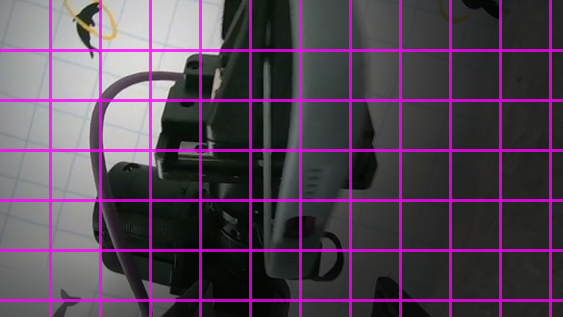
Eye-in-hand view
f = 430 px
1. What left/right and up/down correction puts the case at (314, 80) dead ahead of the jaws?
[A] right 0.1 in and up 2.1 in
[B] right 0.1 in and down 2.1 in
A
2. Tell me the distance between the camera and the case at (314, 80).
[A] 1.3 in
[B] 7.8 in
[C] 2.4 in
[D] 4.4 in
C
